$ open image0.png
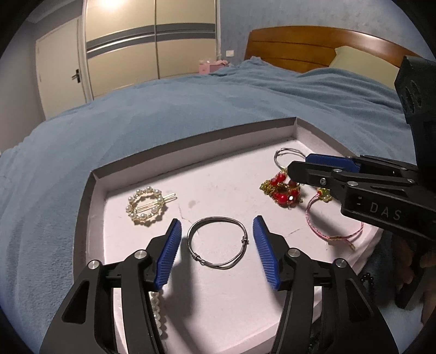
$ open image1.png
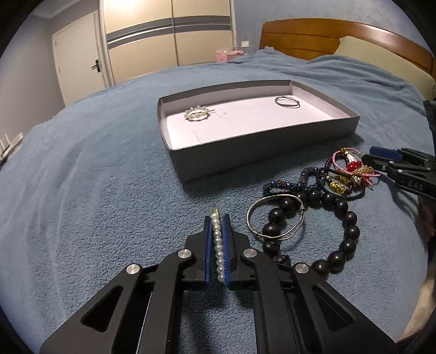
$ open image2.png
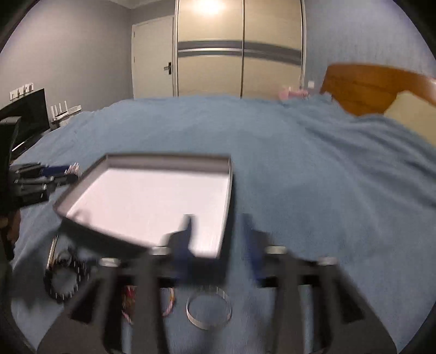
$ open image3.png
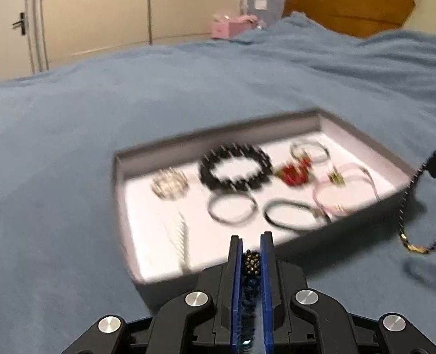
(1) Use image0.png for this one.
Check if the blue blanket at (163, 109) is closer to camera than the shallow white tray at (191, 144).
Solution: No.
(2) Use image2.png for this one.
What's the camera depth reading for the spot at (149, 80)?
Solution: The picture puts the spot at (149, 80) at a depth of 257.8 cm.
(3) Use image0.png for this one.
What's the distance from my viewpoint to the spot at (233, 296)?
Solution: The estimated depth of the spot at (233, 296) from the camera is 9.3 cm.
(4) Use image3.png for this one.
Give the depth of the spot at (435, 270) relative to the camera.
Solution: The z-distance from the camera to the spot at (435, 270) is 19.1 cm.
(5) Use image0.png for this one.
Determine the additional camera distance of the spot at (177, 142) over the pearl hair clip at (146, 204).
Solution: The depth gap between the pearl hair clip at (146, 204) and the farther spot at (177, 142) is 2.6 cm.
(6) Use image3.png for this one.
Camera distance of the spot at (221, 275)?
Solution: The distance from the camera to the spot at (221, 275) is 9.4 cm.
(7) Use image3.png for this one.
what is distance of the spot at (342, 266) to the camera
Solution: The spot at (342, 266) has a depth from the camera of 21.4 cm.
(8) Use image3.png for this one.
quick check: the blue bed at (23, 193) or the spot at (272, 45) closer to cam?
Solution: Comparing the blue bed at (23, 193) and the spot at (272, 45), the smaller distance from the camera belongs to the blue bed at (23, 193).
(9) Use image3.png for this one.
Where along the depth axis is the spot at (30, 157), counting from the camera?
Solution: The estimated depth of the spot at (30, 157) from the camera is 38.2 cm.
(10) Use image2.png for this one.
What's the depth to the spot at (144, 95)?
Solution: Looking through the camera, the spot at (144, 95) is about 274.4 cm away.
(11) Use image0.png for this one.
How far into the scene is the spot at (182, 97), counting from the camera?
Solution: Along the camera's viewing axis, the spot at (182, 97) is 50.2 cm out.
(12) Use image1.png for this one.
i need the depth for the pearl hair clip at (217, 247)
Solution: The z-distance from the camera to the pearl hair clip at (217, 247) is 10.1 cm.
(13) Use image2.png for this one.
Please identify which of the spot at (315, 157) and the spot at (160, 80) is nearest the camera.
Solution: Between the spot at (315, 157) and the spot at (160, 80), the one closer to the camera is the spot at (315, 157).
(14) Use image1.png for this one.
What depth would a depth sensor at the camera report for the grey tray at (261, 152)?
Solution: The grey tray at (261, 152) appears at a camera distance of 16.2 cm.
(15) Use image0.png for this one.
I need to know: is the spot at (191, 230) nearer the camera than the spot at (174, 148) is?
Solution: Yes.
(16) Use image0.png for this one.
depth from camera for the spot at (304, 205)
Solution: From the lens, the spot at (304, 205) is about 15.1 cm away.
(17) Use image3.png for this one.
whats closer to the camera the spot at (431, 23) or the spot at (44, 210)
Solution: Of the spot at (431, 23) and the spot at (44, 210), the lower depth value goes to the spot at (44, 210).
